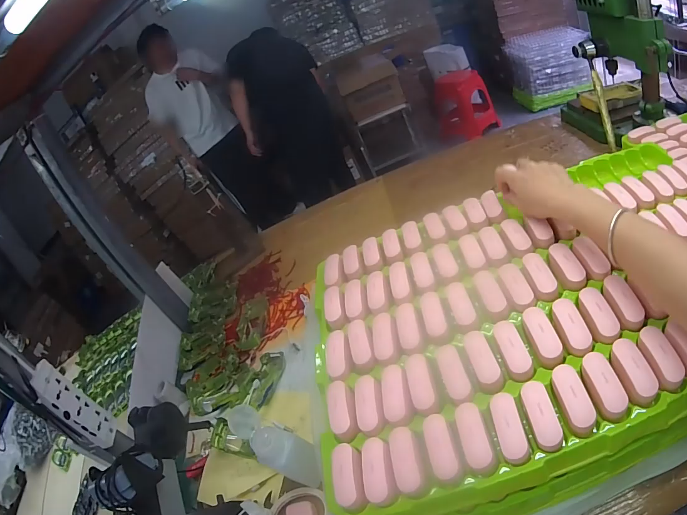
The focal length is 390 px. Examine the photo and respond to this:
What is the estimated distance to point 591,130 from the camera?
69.9 cm

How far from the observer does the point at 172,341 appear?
2.609 feet

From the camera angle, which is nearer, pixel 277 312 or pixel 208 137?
pixel 277 312

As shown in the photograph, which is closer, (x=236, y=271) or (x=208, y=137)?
(x=236, y=271)

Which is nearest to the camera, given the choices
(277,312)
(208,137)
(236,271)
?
(277,312)

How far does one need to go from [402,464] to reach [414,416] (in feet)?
0.165

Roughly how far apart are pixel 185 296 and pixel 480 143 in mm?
819

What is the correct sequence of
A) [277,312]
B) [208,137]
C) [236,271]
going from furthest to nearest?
[208,137]
[236,271]
[277,312]

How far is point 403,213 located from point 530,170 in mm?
407

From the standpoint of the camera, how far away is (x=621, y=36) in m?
0.526

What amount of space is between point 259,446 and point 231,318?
415 mm

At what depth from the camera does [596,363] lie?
265 mm

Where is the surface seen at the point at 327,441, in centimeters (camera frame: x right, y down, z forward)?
(-2.4, 18.4, 36.3)

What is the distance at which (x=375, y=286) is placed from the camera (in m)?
0.476

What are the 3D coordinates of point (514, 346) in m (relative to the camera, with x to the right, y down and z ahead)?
(0.154, 0.081, 0.321)

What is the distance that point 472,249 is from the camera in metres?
0.450

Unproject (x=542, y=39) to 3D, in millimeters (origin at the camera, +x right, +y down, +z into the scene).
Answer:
(1397, -1752, 2355)

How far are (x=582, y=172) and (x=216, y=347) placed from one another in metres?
0.733

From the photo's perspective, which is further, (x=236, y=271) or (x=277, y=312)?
(x=236, y=271)

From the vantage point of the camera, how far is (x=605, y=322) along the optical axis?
28.8 centimetres

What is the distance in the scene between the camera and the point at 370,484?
11.67 inches

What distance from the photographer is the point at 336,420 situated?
1.192ft

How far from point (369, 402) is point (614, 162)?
49.4 centimetres
